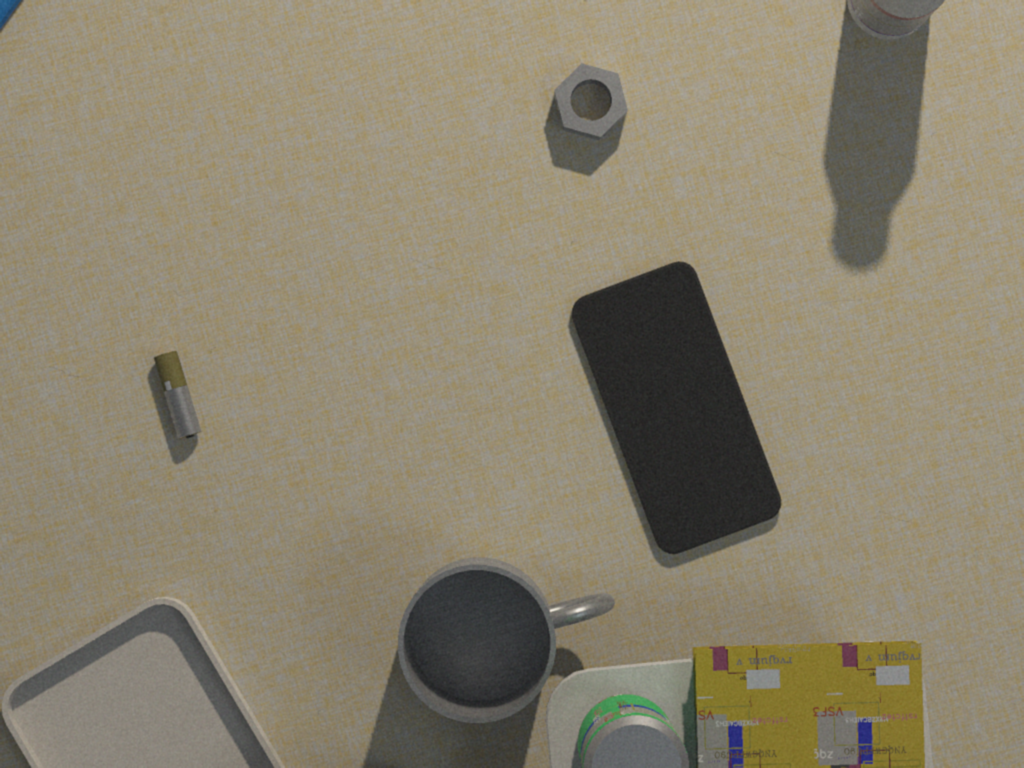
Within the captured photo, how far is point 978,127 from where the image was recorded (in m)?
1.64

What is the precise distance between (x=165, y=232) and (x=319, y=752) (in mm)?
318

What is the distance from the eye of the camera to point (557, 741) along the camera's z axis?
152.0 centimetres

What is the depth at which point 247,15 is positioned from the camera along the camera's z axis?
5.377ft

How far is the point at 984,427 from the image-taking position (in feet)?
5.36

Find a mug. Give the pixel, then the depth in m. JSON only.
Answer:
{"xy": [484, 638], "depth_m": 1.626}

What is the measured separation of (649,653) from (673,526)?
7.6cm

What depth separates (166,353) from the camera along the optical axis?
162.0 cm

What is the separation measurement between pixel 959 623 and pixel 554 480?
25.2 centimetres

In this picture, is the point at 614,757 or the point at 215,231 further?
the point at 215,231

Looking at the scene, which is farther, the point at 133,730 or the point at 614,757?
the point at 133,730

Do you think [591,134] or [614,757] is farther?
[591,134]

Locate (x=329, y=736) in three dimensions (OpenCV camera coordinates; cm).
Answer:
(-10.7, 20.6, 162.8)

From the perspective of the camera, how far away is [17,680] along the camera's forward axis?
5.292 feet

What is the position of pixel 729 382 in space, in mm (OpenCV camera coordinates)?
(127, -1, 1625)

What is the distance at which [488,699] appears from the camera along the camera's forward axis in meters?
1.62

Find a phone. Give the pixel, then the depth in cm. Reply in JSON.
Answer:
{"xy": [676, 407], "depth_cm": 162.5}

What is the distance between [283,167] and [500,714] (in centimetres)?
35.3

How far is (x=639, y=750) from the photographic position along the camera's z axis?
1386 millimetres
